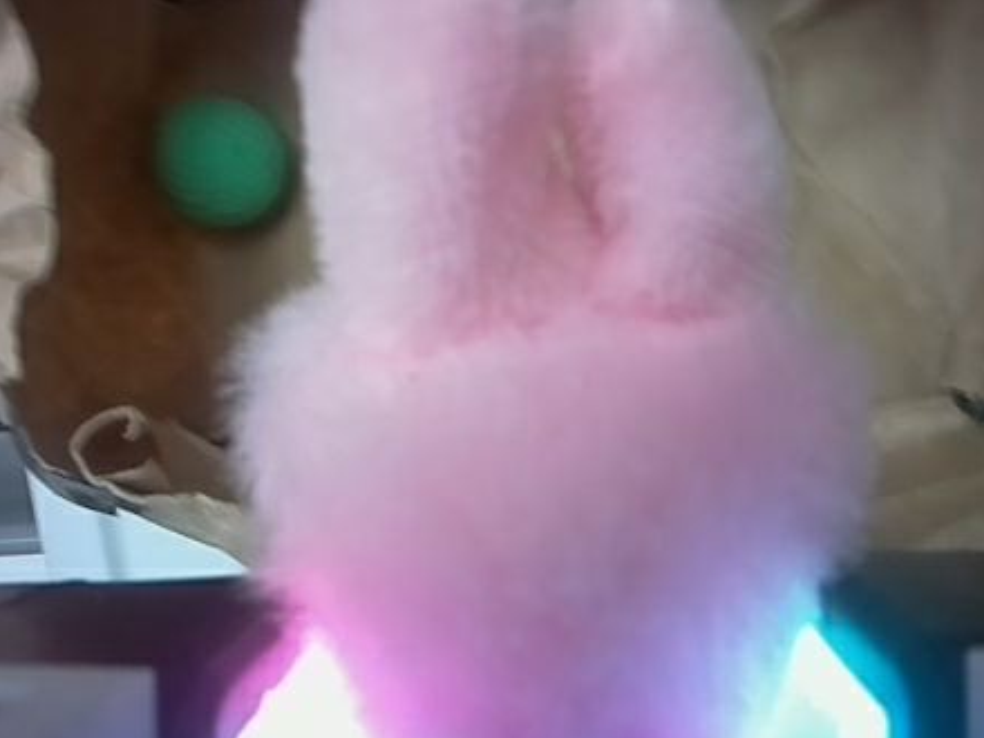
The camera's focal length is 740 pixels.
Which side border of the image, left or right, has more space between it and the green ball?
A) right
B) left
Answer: A
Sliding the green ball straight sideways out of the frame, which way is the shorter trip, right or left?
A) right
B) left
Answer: B
